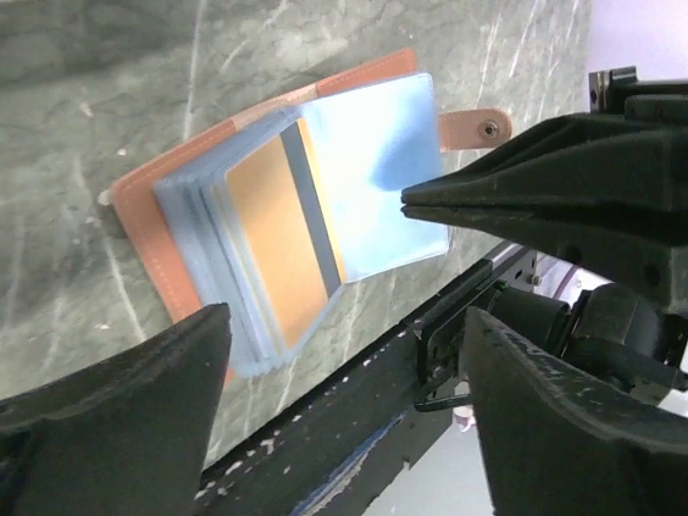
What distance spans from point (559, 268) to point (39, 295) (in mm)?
501

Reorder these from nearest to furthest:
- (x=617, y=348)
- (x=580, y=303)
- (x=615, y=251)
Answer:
(x=615, y=251), (x=617, y=348), (x=580, y=303)

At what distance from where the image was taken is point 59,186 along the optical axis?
0.552 feet

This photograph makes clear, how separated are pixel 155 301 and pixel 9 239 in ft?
0.184

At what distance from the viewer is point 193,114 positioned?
19.8 centimetres

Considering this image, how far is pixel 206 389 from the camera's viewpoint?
5.20 inches

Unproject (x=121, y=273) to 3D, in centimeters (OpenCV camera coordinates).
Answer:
(-7.9, 0.6, 19.1)

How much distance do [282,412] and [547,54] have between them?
14.50 inches

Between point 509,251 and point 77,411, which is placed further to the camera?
point 509,251

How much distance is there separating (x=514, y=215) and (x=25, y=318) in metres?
0.171

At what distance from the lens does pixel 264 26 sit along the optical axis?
213 mm

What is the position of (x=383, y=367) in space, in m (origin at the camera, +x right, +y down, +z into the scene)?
(0.026, 0.071, 0.343)

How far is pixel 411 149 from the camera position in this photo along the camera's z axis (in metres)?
0.243

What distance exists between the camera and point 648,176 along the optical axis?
0.147m

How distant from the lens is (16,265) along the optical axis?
0.537 ft

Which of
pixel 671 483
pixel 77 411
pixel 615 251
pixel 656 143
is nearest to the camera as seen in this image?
pixel 671 483

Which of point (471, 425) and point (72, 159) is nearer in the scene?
point (72, 159)

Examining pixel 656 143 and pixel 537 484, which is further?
pixel 656 143

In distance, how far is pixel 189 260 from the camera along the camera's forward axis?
19.7 cm

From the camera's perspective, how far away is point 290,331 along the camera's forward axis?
0.755 ft

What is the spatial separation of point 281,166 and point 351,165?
41 mm

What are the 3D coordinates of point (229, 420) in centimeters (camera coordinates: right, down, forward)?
(-5.3, 7.6, 24.8)

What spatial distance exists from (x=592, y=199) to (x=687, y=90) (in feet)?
0.146
